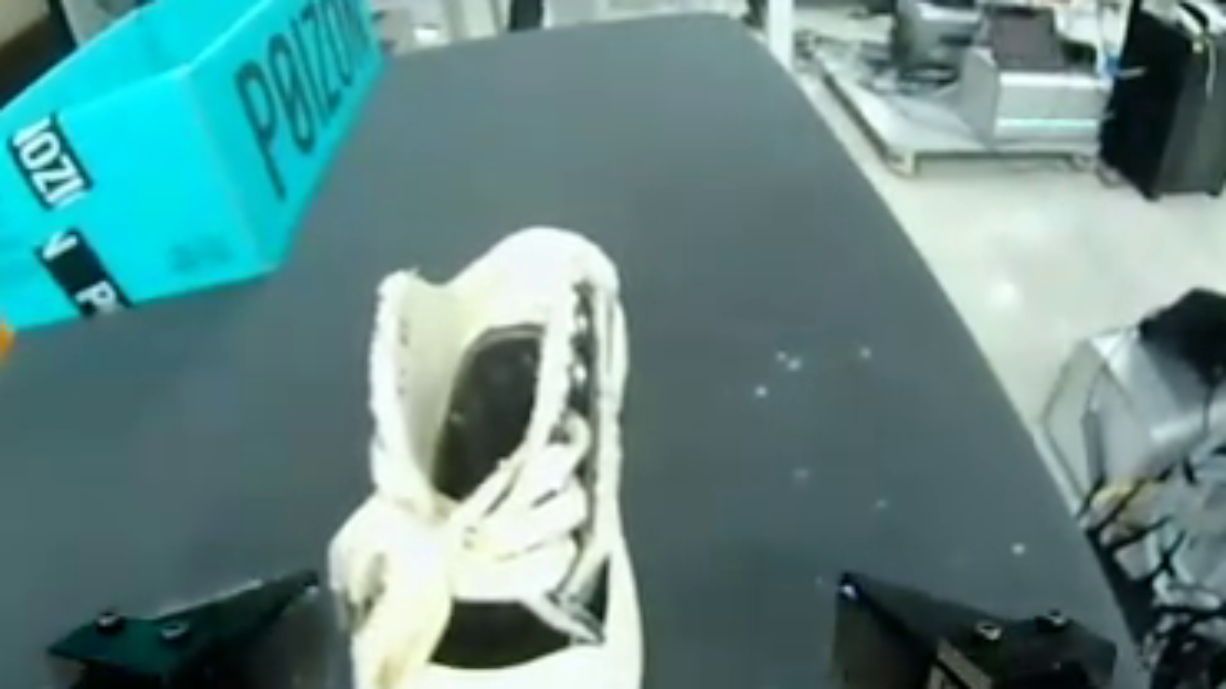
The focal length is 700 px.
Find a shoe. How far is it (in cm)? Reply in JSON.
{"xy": [495, 521], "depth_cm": 19.2}
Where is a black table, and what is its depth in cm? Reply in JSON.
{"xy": [856, 289], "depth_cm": 36.1}
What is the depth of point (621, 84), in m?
0.59
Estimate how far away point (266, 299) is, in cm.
42.2
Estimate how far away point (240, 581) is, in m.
0.27
